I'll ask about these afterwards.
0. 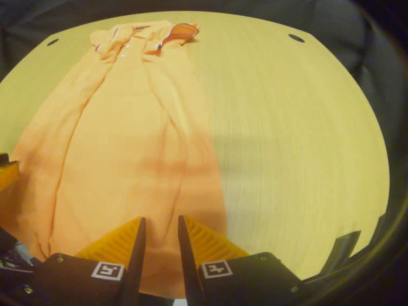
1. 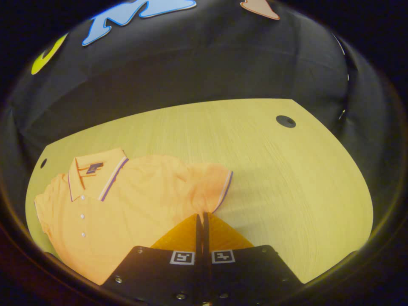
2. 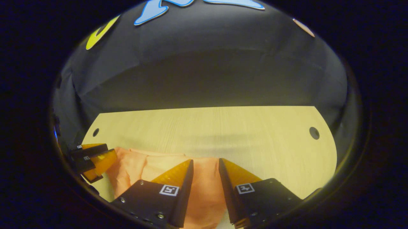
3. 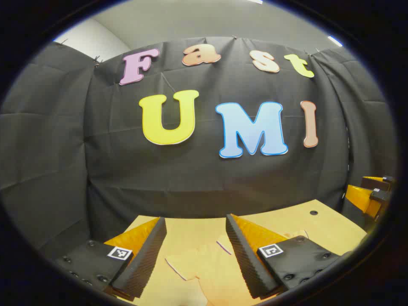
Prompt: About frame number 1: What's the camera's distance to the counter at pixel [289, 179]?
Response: I'd estimate 17.8 cm.

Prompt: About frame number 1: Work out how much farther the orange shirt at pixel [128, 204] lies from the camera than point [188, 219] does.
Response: It's 4.2 cm farther away.

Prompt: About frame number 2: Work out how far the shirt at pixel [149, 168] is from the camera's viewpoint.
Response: Roughly 16.1 cm.

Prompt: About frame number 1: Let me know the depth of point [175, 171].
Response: Looks like 20.7 cm.

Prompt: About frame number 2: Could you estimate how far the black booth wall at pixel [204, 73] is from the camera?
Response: Its depth is about 22.8 cm.

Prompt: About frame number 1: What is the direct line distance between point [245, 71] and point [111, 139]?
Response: Looks like 42.3 cm.

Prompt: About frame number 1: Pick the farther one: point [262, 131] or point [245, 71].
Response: Point [245, 71] is further.

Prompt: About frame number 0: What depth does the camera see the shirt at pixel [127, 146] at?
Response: 17.7 cm from the camera.

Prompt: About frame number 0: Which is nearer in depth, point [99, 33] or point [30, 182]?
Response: Point [30, 182] is closer to the camera.

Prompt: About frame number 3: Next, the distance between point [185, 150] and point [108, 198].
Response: About 60.1 cm.

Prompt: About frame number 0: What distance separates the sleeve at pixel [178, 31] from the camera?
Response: 25.4 cm.

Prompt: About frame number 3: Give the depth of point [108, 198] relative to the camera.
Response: I'd estimate 64.8 cm.

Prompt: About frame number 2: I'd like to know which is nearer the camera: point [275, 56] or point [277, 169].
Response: Point [277, 169] is in front.

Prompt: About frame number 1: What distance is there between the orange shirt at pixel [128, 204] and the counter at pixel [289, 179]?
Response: Roughly 25.0 cm.

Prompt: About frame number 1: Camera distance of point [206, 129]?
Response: Somewhere near 27.8 cm.

